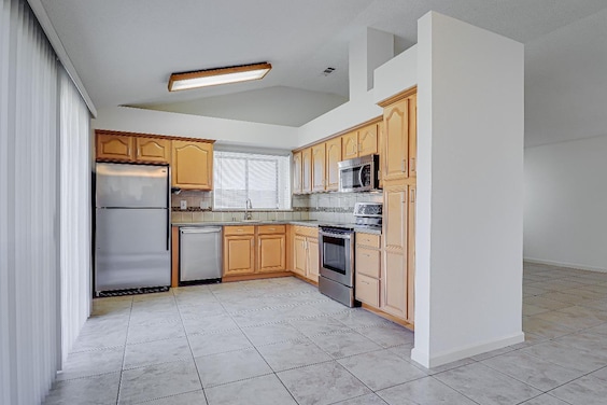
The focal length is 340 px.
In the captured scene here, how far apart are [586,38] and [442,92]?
3011mm

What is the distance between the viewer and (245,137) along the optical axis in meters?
5.48

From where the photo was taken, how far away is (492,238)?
2747mm

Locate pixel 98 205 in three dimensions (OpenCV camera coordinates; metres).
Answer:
(-2.55, 0.03, 4.27)

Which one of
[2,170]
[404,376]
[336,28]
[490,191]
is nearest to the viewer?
[2,170]

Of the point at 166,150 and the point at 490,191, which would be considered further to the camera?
the point at 166,150

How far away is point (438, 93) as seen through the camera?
98.1 inches

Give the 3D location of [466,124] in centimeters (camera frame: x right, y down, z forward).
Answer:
(126, -60, 263)

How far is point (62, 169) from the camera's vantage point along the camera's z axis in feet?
9.02

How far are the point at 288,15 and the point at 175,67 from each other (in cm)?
131

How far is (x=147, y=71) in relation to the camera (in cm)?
348

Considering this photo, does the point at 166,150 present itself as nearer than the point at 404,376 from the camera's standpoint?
No

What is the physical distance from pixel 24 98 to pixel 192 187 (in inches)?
131

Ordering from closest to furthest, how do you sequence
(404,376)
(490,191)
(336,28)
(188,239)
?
(404,376), (490,191), (336,28), (188,239)

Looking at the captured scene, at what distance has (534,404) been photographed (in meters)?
1.96

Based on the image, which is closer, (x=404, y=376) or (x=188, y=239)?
(x=404, y=376)

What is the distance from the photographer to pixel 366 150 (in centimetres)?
421

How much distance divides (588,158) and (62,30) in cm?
783

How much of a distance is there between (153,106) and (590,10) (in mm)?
5461

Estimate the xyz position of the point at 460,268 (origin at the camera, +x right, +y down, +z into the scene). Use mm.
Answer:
(1199, 507, 2589)

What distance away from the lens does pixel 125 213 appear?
4397mm

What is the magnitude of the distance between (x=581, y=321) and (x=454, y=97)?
273 cm

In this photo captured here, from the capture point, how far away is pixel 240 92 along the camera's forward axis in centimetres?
565
